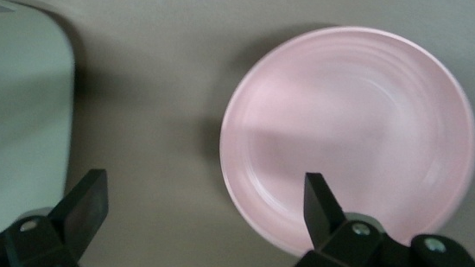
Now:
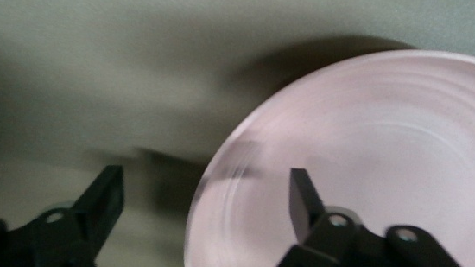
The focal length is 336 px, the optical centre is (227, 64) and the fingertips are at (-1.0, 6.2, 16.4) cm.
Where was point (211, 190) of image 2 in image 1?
[229, 137]
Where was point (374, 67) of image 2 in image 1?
[318, 40]
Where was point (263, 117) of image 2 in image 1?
[252, 83]
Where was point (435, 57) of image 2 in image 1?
[355, 31]
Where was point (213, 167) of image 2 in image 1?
[226, 121]
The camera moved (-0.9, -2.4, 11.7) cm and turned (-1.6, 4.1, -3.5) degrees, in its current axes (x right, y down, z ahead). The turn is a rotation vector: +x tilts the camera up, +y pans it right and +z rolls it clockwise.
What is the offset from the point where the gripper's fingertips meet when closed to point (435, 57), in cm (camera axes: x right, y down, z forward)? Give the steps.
Same point in image 1: (355, 31)
Lens distortion: small
With the camera's turn undone = (355, 31) rotated by (1.6, -4.1, 3.5) degrees = (330, 29)
Parallax in x = 330 - 435 = -105 px
Pixels from centre = 330 - 227 = 103 px
Depth = (focal length * move right - pixels from centre * move ahead) / parallax = (336 * (-0.9) - 103 * 11.7) / (-105) = (-302.4 - 1205.1) / (-105) = -1507.5 / (-105) = 14.4 cm
Right of the camera = (x - centre x) * depth / focal length = (435 - 227) * 14.4 / 336 = 8.9 cm
Down from the camera = (y - centre y) * depth / focal length = (57 - 64) * 14.4 / 336 = -0.3 cm
From the fingertips = (right, down, depth) - fingertips = (8.9, -0.3, 14.4) - (-1.0, 6.2, 16.4) = (9.9, -6.5, -2.0) cm
Between the fingers? no
